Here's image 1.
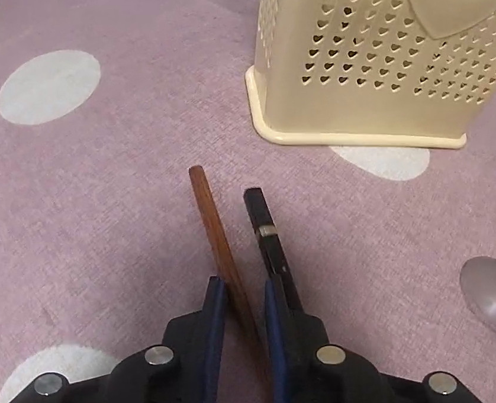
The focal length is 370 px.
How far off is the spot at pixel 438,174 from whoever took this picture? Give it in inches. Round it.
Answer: Approximately 7 inches.
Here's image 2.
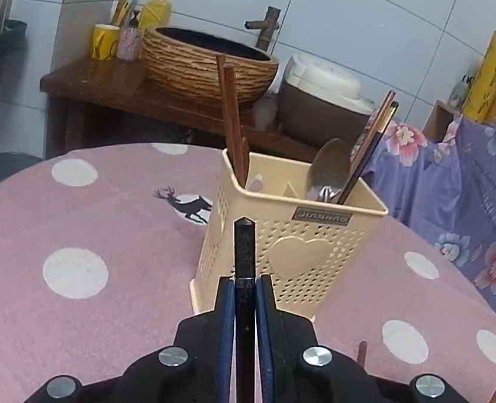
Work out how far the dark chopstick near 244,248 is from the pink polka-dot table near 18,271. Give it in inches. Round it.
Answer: About 11 inches apart.
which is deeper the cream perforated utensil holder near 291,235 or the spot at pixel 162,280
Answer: The spot at pixel 162,280 lies farther out.
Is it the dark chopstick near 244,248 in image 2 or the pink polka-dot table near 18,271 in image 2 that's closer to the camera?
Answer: The dark chopstick is closer.
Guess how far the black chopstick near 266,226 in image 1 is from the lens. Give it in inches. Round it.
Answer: The camera is 6 inches from the black chopstick near 266,226 in image 1.
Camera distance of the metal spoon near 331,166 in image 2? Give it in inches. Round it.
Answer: I'd say 13 inches.
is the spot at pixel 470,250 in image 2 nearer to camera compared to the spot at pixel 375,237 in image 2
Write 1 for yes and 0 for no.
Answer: 0
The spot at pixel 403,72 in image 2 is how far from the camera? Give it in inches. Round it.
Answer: Depth: 48 inches.
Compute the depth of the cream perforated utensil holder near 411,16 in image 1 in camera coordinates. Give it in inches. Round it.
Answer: Close to 5 inches.
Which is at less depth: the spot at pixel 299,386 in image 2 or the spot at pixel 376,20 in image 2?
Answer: The spot at pixel 299,386 in image 2 is closer.
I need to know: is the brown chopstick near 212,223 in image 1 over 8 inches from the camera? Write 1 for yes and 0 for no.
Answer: 0
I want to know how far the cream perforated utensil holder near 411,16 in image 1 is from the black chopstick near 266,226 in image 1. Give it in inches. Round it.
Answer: Best guess: 4 inches.
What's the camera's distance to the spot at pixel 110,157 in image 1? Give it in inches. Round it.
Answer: Somewhere near 6 inches.
